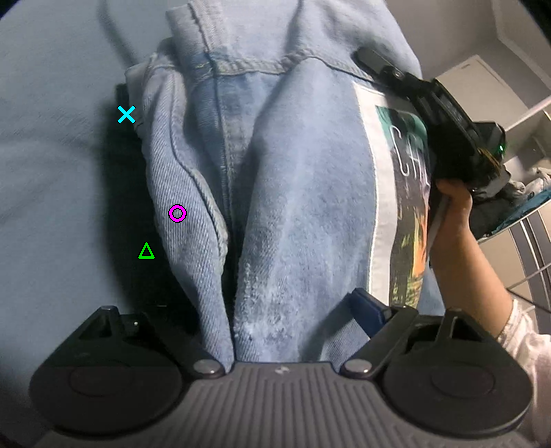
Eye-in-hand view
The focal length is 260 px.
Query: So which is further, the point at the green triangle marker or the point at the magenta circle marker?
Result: The point at the green triangle marker
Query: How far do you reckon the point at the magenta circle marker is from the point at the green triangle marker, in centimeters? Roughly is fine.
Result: 8 centimeters
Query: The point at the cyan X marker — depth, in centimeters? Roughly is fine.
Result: 17 centimeters
